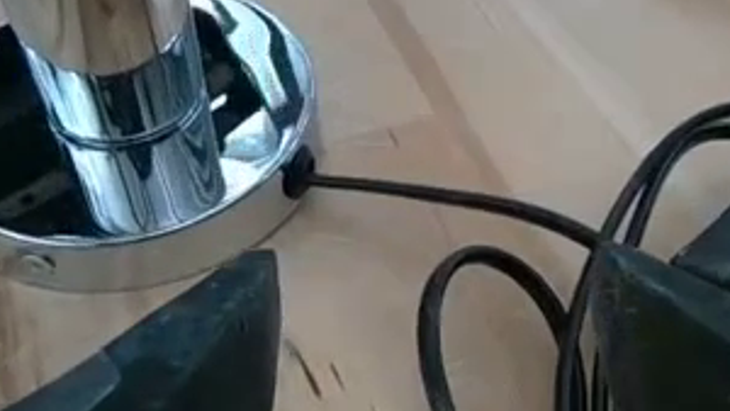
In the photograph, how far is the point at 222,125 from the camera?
196 mm

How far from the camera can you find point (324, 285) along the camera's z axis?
183 millimetres

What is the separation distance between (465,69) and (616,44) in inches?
1.95

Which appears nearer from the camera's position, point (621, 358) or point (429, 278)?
point (621, 358)

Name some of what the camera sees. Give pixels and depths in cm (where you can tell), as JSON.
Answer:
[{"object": "chrome socket", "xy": [108, 13], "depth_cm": 16.1}, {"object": "black cord", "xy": [502, 271]}]

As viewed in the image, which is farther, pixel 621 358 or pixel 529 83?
pixel 529 83

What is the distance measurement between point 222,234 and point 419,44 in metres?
0.09

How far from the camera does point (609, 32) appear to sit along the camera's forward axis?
0.25 m

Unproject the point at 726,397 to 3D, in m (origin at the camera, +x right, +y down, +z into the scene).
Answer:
(0.034, 0.018, 0.075)

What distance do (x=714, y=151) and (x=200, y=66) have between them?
0.450ft

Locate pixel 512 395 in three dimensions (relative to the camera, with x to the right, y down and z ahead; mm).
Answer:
(30, 39, 166)

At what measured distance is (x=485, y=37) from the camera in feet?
0.80

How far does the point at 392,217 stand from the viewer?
0.645 feet

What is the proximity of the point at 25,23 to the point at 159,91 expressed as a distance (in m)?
0.03

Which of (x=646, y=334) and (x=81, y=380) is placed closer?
(x=81, y=380)

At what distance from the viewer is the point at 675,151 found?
0.19 metres

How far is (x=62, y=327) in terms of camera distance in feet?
0.57

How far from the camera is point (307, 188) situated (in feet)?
0.66
